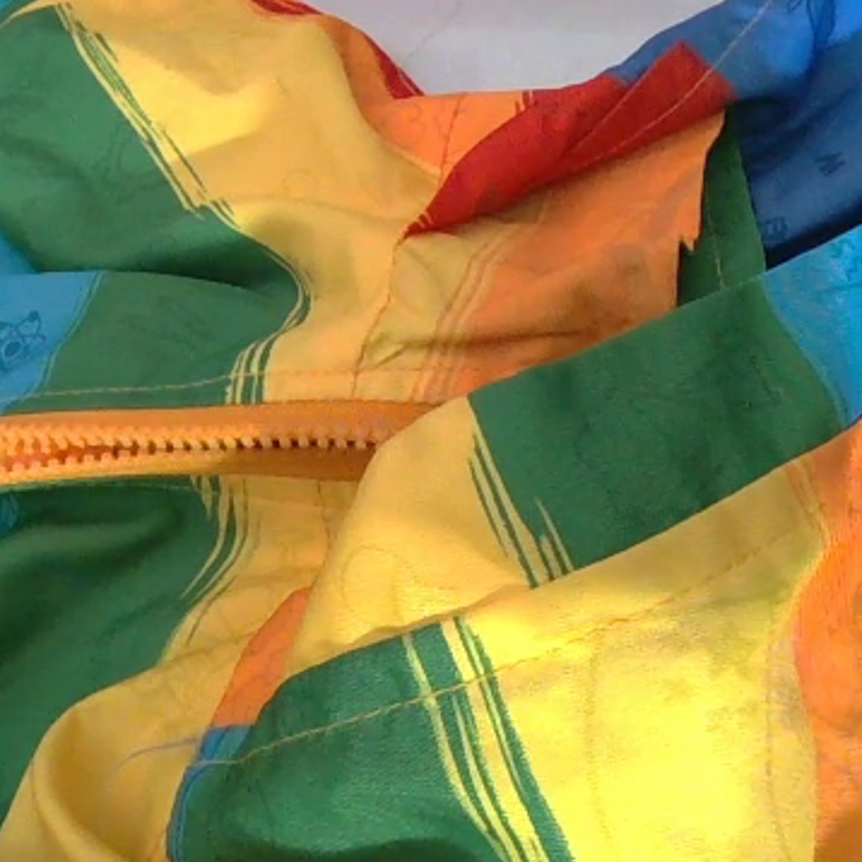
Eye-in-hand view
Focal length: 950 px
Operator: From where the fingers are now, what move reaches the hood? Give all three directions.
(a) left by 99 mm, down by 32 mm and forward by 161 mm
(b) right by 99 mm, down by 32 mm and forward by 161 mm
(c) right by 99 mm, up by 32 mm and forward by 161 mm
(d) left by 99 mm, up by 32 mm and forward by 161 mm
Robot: (c) right by 99 mm, up by 32 mm and forward by 161 mm
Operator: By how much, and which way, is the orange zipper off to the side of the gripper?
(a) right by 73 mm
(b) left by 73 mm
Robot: (b) left by 73 mm
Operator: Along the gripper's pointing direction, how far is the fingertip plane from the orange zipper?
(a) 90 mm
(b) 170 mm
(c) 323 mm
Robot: (a) 90 mm
